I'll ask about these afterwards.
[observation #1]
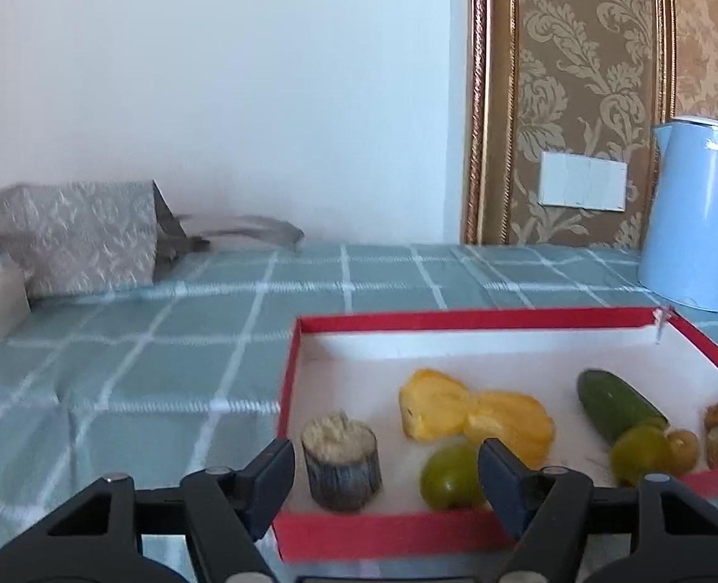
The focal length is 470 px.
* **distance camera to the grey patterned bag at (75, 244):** 462 millimeters
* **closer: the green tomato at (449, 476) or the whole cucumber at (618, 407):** the green tomato
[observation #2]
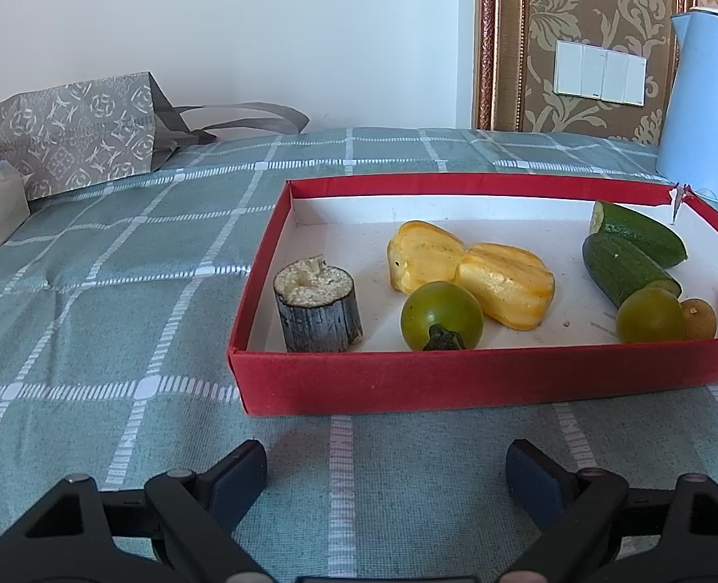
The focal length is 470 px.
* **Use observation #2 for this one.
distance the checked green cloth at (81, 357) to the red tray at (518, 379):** 213 millimeters
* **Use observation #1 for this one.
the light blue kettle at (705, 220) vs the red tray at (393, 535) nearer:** the red tray
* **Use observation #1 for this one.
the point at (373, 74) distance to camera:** 723 millimeters
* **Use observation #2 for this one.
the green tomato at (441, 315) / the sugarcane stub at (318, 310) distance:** 50 millimeters
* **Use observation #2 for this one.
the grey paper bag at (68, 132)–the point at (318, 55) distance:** 419 millimeters
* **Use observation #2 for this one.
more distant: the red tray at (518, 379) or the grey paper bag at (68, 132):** the grey paper bag
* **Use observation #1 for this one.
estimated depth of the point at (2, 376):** 310 millimeters
